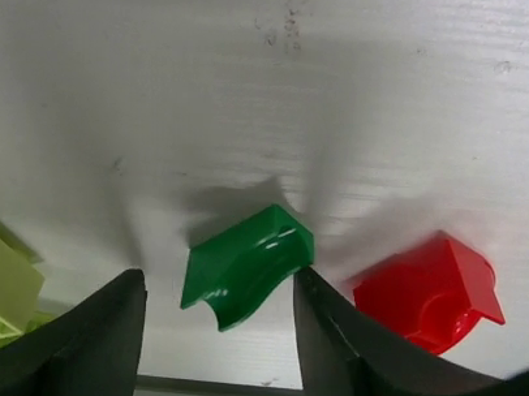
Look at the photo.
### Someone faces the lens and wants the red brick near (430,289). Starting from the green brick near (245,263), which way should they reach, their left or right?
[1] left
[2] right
[1]

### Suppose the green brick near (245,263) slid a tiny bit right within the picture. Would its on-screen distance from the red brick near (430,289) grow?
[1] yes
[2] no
[2]

